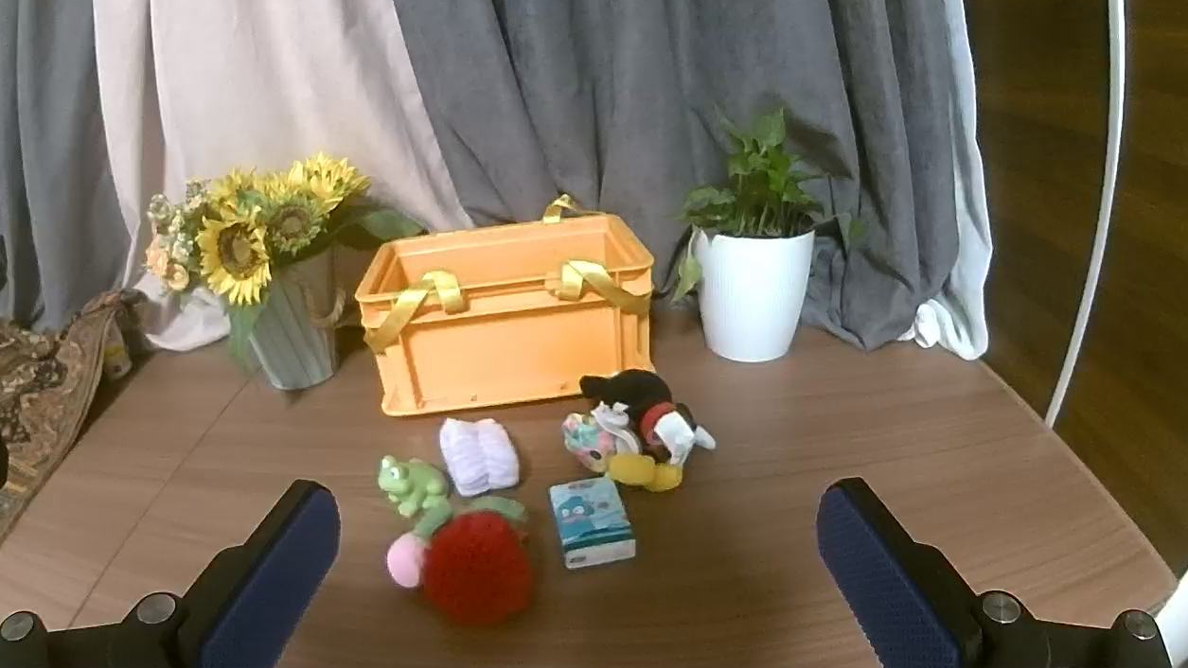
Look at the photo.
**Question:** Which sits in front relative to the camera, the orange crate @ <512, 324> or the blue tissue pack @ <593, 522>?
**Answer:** blue tissue pack

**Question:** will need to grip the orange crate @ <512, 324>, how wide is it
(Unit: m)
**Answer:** 0.283

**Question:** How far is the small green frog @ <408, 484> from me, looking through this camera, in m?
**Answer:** 0.451

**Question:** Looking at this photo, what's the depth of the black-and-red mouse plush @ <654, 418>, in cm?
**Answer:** 47.2

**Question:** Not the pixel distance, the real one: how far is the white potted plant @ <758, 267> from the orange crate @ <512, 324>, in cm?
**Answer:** 25.8

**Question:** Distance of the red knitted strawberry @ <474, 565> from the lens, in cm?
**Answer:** 34.8

